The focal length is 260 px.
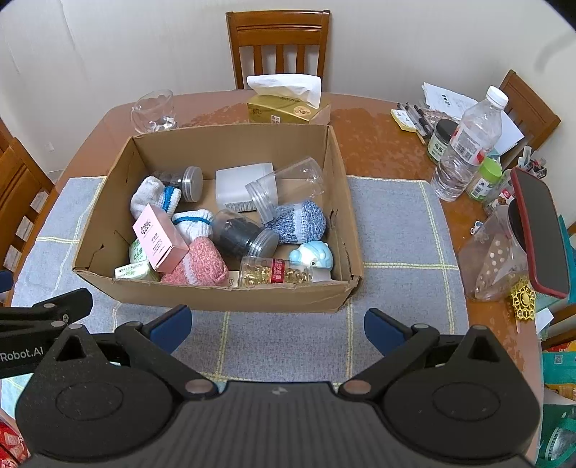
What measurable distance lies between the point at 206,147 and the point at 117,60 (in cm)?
106.1

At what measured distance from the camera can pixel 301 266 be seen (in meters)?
0.267

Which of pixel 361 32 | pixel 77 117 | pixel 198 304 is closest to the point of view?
pixel 198 304

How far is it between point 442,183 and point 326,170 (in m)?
0.199

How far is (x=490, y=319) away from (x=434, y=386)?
0.366 meters

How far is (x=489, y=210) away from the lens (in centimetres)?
36.7

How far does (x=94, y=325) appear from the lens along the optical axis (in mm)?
286

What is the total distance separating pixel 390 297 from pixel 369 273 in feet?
0.138

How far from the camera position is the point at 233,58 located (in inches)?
32.24

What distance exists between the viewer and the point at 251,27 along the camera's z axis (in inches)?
28.51

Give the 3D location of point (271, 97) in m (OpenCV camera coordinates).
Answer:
(-0.014, -0.269, 0.431)

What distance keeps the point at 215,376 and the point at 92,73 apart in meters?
1.411

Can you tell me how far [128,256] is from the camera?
12.90 inches

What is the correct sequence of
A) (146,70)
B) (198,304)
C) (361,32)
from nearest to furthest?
(198,304)
(361,32)
(146,70)

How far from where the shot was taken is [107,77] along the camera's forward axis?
88.4 cm

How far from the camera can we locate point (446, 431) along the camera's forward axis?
3.6 cm

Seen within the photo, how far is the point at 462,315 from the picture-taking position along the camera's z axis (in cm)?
29.1

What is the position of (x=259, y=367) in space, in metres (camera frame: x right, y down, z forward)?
(-0.022, 0.132, 0.273)

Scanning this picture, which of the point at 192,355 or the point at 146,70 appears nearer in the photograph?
the point at 192,355

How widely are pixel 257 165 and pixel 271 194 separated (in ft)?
0.306

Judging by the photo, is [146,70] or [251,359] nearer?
[251,359]

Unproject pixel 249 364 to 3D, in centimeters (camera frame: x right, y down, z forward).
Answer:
(-3.4, 13.0, 27.5)

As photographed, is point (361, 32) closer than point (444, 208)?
No
